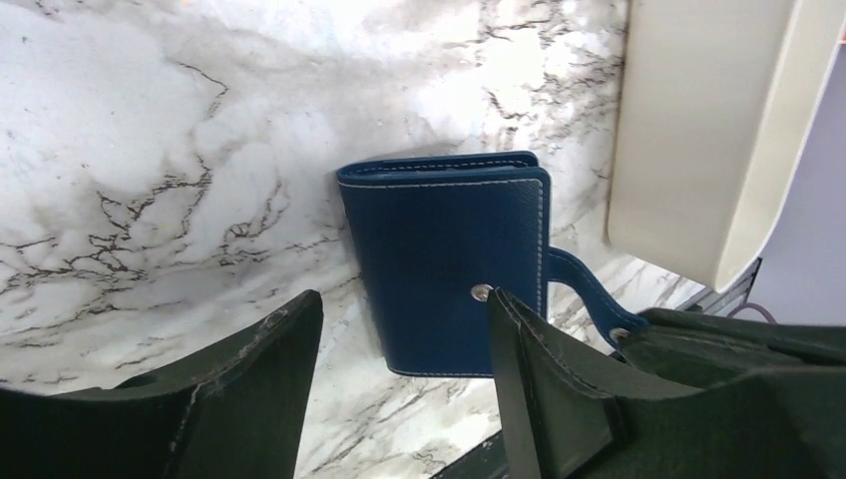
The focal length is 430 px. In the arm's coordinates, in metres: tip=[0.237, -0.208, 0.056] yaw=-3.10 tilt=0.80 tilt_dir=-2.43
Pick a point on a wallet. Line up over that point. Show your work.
Wallet: at (448, 214)
Going straight down, the gripper lands at: (352, 263)
Error right in the picture: about 0.022 m
Error up in the picture: about 0.025 m
Picture right, in the arm's axes = (cos(yaw), sin(yaw)) = (cos(-3.10), sin(-3.10)) = (-0.999, -0.042)
Picture up, in the arm's axes = (-sin(yaw), cos(yaw)) = (0.042, -0.999)
Move = error right * picture right + error up * picture up = 0.022 * (-0.999, -0.042) + 0.025 * (0.042, -0.999) = (-0.021, -0.026) m
Goal = tip + move = (0.237, -0.208) + (-0.021, -0.026) = (0.216, -0.234) m
Length of the move = sqrt((-0.021)^2 + (-0.026)^2) = 0.033 m
Already lined up (within 0.02 m)? 0.033 >= 0.02, so no
